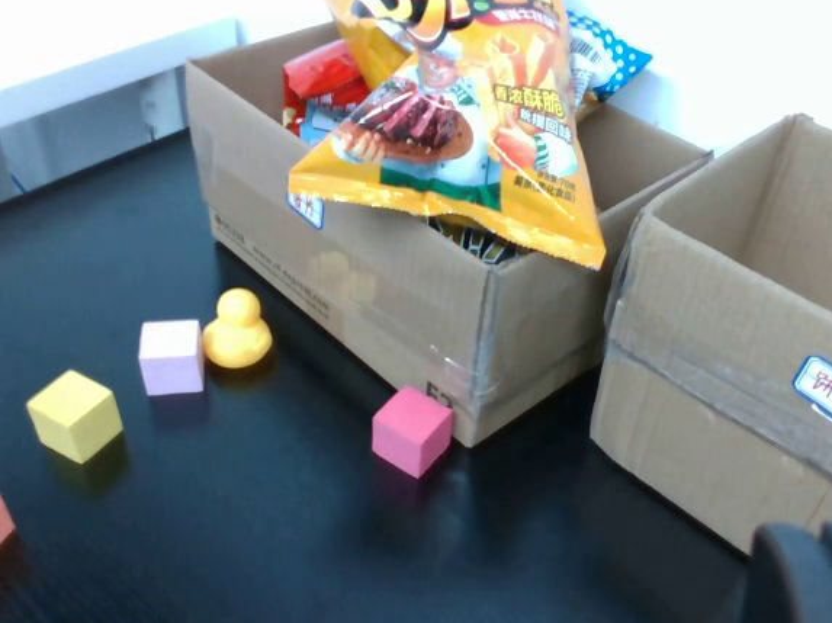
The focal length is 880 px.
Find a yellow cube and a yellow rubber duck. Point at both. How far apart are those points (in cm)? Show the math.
Yellow cube: pixel (76, 413), depth ~ 53.1 cm
Yellow rubber duck: pixel (237, 339), depth ~ 60.8 cm
Difference across the image ~ 8.9 cm
Depth difference = 60.8 - 53.1 = 7.7 cm
Straight-line distance = sqrt(difference across the image**2 + depth difference**2) = sqrt(8.9**2 + 7.7**2) = 11.8 cm
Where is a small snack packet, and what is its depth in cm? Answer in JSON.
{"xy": [466, 135], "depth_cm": 45.9}
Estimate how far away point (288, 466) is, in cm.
55.9
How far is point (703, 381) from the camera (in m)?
0.481
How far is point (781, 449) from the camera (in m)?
0.467
